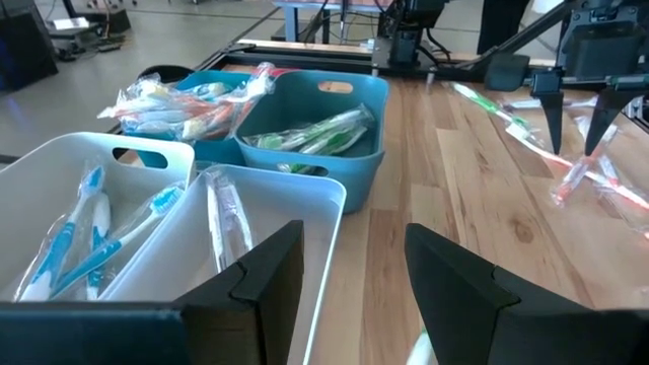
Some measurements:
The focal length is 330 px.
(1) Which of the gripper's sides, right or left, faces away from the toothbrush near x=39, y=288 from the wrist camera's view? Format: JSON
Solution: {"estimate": "right"}
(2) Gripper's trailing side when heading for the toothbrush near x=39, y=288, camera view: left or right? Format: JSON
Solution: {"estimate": "right"}
